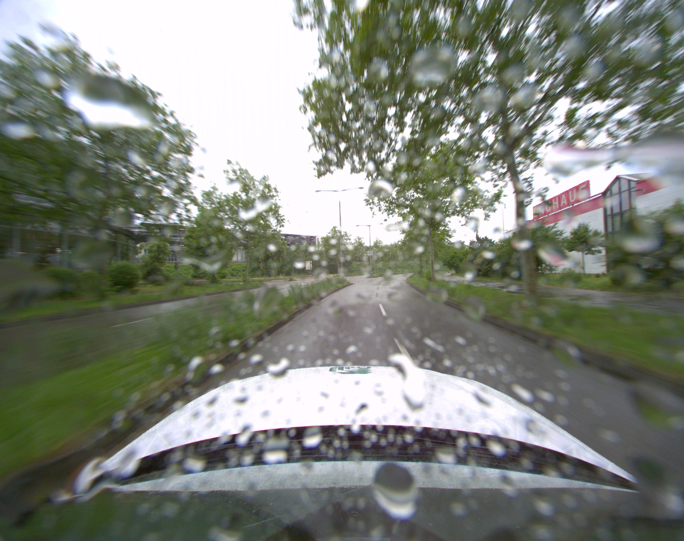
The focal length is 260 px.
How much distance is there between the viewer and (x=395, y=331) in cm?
650

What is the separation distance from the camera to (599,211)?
2975cm

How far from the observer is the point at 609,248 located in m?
12.3

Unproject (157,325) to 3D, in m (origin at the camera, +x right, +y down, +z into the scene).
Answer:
(-3.43, 1.01, 4.63)

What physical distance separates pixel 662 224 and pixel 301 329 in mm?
15364

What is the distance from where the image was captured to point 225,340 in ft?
15.0

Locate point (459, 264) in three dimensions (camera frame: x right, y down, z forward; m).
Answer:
(20.32, -0.72, 46.39)

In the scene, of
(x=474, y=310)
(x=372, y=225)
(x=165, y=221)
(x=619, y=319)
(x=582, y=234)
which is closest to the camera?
(x=619, y=319)

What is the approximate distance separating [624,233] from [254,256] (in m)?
71.0

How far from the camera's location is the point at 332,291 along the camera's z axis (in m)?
17.6

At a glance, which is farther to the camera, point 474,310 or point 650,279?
point 650,279

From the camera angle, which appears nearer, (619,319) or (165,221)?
(619,319)

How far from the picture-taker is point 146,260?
165ft

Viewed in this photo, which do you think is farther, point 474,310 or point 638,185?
point 638,185

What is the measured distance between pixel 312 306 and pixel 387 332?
535 centimetres

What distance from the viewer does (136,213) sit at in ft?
45.4

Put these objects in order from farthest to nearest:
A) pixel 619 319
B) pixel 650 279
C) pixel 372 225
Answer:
1. pixel 372 225
2. pixel 650 279
3. pixel 619 319

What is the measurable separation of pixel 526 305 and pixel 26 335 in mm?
14370

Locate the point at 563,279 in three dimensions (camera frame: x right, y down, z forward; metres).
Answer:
(14.43, 0.72, 17.06)

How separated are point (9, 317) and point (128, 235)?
20.7m

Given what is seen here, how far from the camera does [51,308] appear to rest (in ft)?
31.0

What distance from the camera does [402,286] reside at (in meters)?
24.3

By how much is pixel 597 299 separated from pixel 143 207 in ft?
70.5
